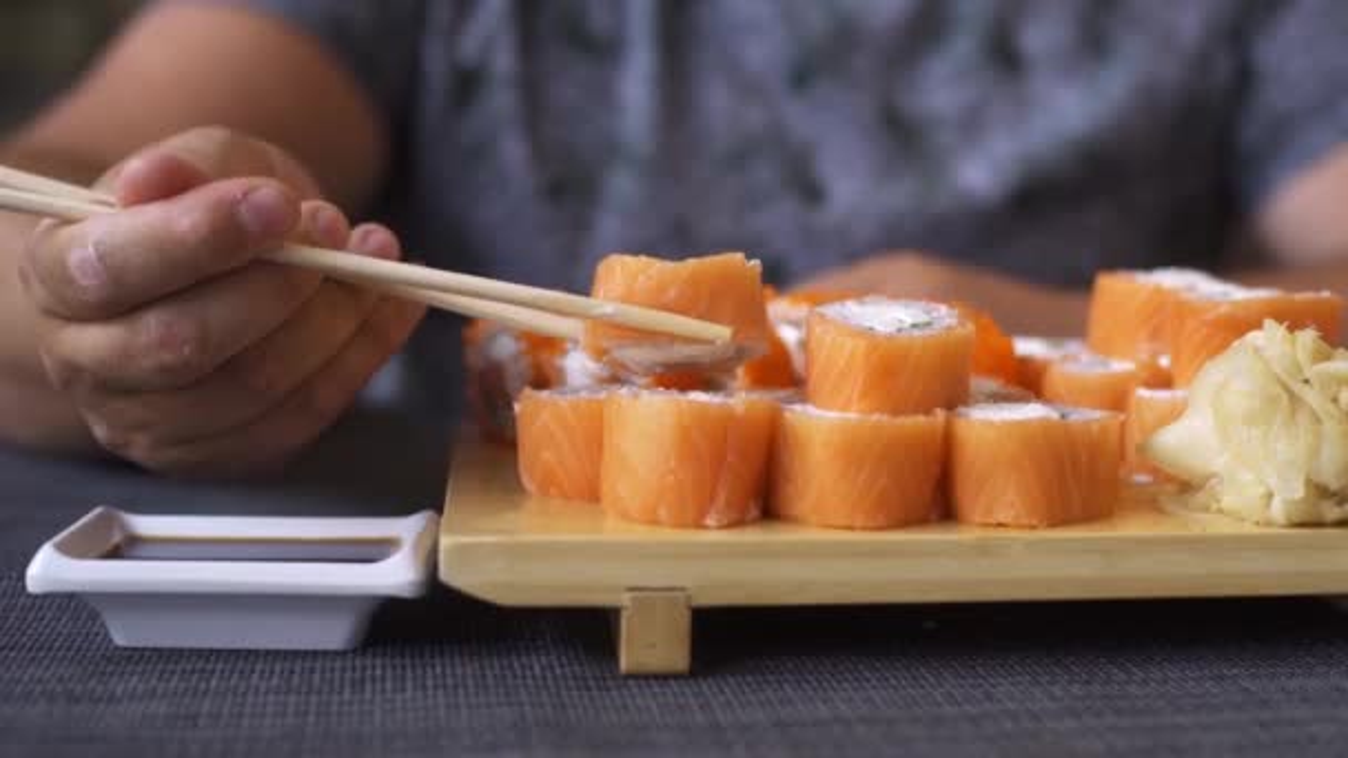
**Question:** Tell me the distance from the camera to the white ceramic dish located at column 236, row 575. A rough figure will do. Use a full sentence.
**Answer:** From where the picture was taken, the white ceramic dish located at column 236, row 575 is about 0.48 m away.

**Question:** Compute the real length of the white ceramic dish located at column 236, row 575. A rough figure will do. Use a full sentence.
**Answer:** At full length, the white ceramic dish located at column 236, row 575 measures close to 0.09 m.

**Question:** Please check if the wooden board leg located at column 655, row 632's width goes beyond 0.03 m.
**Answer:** no

